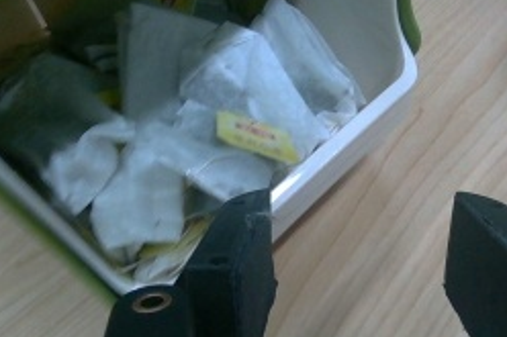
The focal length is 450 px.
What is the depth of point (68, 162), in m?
0.135
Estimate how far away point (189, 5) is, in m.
0.192
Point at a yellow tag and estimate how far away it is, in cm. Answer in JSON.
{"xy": [252, 135], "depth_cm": 14.9}
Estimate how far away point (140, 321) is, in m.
0.066
